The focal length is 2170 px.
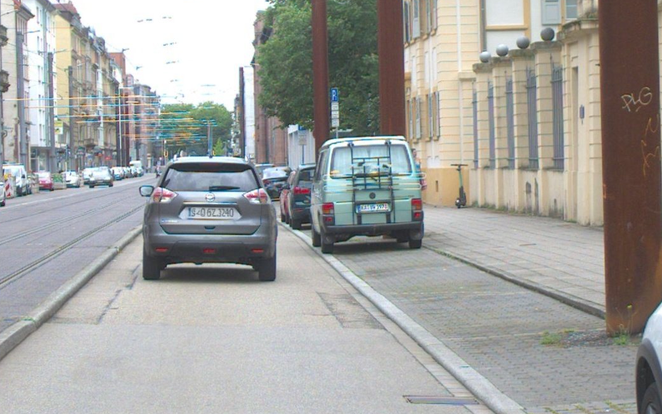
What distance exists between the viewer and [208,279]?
1151 inches

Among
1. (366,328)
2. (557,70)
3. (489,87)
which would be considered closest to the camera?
(366,328)

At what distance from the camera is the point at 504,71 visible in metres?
59.9

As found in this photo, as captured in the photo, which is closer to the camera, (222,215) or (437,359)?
(437,359)

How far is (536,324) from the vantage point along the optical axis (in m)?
20.8

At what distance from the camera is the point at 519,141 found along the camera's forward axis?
5619 cm

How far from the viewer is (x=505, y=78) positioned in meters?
59.9

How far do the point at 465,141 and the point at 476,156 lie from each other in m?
0.54

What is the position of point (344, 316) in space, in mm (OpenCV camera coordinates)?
(139, 1137, 22722)

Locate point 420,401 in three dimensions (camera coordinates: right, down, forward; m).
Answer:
(0.63, 1.35, 15.24)

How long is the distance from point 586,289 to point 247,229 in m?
5.89

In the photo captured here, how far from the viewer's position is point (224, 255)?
2843cm

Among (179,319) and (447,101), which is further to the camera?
(447,101)

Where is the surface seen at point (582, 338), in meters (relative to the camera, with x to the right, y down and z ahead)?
(2.17, 1.13, 18.89)

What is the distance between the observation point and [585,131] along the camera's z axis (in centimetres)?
4467

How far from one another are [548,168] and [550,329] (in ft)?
104

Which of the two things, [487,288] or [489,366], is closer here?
[489,366]

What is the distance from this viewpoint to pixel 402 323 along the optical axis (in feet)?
72.2

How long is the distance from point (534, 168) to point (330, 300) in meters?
27.8

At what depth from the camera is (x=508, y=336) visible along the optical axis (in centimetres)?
1962

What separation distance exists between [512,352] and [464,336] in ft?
5.17

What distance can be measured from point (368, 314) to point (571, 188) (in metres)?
25.2

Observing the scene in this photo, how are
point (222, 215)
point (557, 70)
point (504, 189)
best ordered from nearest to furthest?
point (222, 215), point (557, 70), point (504, 189)
